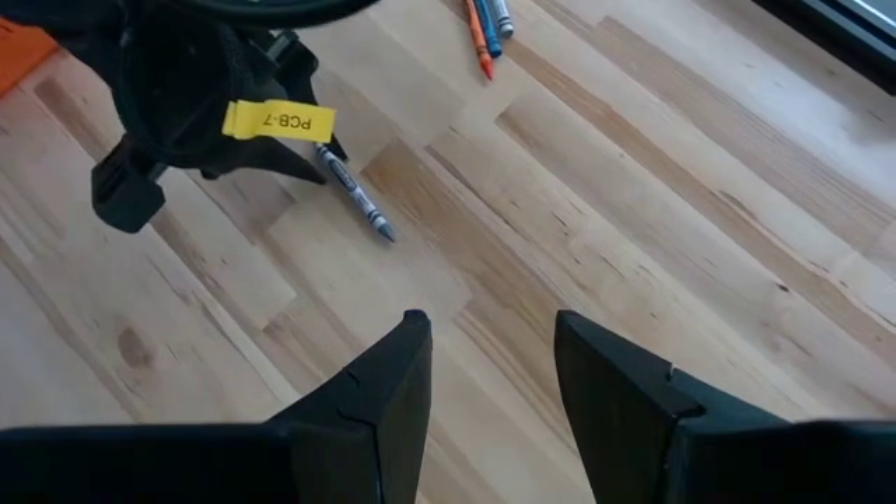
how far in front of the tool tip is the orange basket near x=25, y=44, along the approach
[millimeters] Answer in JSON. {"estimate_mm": 279}
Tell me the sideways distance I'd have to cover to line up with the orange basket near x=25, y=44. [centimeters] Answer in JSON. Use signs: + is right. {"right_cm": -33.9}
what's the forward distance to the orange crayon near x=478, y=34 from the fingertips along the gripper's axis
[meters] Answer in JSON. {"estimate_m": 0.259}
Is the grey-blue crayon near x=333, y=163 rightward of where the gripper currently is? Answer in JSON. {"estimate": false}
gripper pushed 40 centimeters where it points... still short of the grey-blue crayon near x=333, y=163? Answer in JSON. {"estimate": false}
